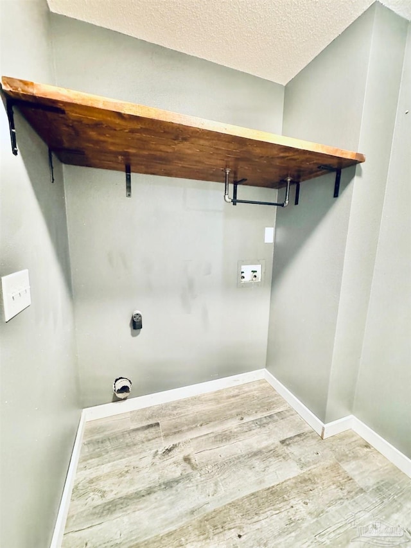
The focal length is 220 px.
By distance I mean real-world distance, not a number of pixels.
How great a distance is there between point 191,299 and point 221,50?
168 centimetres

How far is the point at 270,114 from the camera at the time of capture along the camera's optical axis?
1703mm

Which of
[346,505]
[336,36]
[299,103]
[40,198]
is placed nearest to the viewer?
[40,198]

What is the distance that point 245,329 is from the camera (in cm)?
197

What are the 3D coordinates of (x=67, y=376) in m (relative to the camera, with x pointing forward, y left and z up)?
(1.21, 0.77, -0.57)

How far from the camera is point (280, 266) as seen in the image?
1.86 m

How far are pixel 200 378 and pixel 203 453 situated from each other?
0.56 m

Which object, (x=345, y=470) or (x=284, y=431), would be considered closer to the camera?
(x=345, y=470)

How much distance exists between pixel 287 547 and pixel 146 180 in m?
2.05

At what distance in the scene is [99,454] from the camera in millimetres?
1347

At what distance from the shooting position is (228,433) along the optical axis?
4.95 ft

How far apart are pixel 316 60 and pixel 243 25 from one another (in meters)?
0.56

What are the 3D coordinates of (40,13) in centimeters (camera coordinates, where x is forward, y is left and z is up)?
(101, 76, 121)

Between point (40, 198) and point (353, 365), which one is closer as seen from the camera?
point (40, 198)

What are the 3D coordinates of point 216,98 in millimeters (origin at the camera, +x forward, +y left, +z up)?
(1532, -75, 1234)

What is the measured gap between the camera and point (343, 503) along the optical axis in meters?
1.11

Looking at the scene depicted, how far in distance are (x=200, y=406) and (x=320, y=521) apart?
3.06 feet

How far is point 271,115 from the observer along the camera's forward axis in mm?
1710

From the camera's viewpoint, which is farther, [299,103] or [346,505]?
[299,103]

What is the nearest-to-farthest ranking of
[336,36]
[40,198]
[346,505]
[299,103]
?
[40,198], [346,505], [336,36], [299,103]

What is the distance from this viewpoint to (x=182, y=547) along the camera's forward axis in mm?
942

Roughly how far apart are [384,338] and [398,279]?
1.27 ft

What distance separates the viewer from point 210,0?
1.11 m
